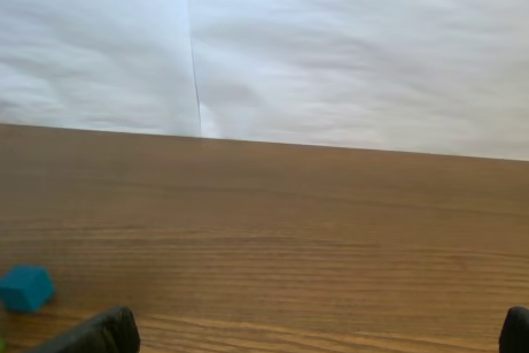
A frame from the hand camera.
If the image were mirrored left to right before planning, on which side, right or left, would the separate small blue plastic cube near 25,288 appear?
right
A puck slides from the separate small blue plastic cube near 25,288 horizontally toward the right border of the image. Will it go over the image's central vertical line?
yes
